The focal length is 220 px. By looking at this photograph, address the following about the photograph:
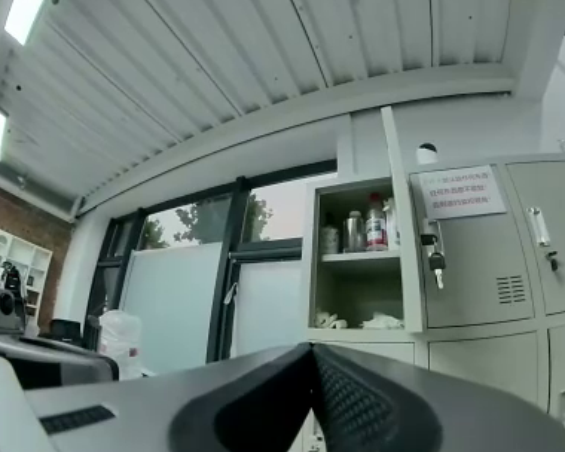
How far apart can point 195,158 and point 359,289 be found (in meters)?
1.82

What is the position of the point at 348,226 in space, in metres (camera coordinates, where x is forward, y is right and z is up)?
(0.726, 0.219, -0.002)

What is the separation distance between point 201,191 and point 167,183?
39.0 centimetres

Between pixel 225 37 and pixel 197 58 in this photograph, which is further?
pixel 197 58

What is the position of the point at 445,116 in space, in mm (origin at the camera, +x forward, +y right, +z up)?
(1078, 960, 680)

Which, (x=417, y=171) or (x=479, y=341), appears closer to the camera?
(x=479, y=341)

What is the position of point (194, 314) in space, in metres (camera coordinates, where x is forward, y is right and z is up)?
(1.761, -0.746, -0.722)

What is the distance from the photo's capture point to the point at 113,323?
1.24 metres

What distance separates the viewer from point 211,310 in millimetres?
1557

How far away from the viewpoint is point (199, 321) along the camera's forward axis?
66.90 inches

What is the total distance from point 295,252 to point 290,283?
0.683 ft

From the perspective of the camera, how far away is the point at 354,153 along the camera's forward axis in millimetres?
1268

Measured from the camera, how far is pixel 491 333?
33.5cm

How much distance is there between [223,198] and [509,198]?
208.8 cm

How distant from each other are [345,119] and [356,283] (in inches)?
42.38

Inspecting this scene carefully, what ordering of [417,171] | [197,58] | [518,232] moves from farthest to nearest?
[197,58]
[417,171]
[518,232]

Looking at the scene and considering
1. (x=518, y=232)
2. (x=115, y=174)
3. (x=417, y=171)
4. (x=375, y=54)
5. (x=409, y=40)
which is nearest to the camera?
(x=518, y=232)

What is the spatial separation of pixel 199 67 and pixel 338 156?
3.797ft

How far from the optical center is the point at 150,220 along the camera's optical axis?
2.73 m

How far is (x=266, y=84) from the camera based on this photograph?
1.49 m

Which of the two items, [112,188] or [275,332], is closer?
[275,332]

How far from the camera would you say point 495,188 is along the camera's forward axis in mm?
439

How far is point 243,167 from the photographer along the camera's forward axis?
1.96 metres
